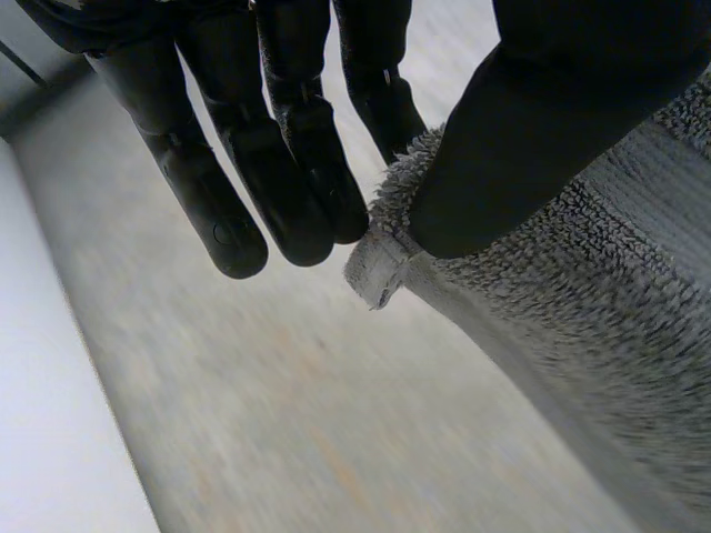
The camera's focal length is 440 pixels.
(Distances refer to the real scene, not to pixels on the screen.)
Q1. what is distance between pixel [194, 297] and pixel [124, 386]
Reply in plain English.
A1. Pixel [194, 297] and pixel [124, 386] sit about 16.9cm from each other.

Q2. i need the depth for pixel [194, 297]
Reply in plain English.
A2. Pixel [194, 297] lies at roughly 69.9cm from the camera.

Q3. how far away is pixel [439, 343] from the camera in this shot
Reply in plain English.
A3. The scene depth at pixel [439, 343] is 54.0cm.

